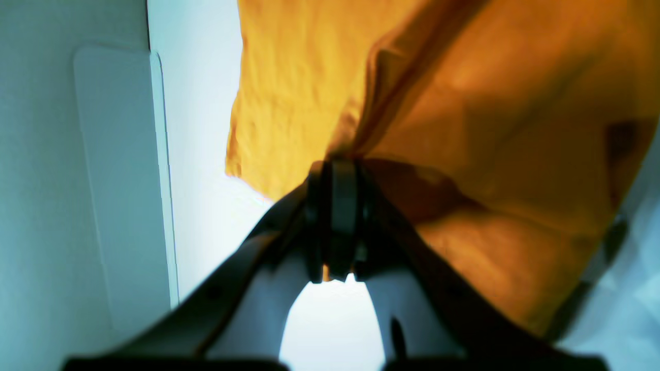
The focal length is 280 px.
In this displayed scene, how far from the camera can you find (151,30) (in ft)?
1.334

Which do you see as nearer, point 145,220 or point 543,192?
point 543,192

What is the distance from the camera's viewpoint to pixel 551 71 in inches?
3.70

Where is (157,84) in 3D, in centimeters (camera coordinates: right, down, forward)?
(-27.1, -15.8, 42.4)

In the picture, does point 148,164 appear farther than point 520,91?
Yes

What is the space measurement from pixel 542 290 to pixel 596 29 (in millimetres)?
96

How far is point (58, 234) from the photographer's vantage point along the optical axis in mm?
414

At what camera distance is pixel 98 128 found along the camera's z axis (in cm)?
41.1

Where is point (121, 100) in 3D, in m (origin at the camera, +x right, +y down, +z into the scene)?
(-0.322, -0.132, 0.418)

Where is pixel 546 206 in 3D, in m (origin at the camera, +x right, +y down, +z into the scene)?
(0.078, 0.007, 0.103)

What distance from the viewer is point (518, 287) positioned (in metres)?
0.115

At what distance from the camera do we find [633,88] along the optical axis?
89mm

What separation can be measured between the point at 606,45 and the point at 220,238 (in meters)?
0.366

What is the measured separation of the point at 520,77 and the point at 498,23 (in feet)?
0.074

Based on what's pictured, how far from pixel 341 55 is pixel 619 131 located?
134 mm

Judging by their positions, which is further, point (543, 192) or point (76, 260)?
point (76, 260)

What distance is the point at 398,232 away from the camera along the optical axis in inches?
3.13

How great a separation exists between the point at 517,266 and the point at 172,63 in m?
0.435

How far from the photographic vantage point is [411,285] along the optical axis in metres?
0.068

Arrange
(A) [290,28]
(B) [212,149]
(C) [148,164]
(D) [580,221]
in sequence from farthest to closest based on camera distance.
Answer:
(C) [148,164]
(B) [212,149]
(A) [290,28]
(D) [580,221]

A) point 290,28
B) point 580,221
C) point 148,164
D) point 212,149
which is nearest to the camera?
point 580,221

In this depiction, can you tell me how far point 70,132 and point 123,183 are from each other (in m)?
0.097

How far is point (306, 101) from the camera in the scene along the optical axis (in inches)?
7.75
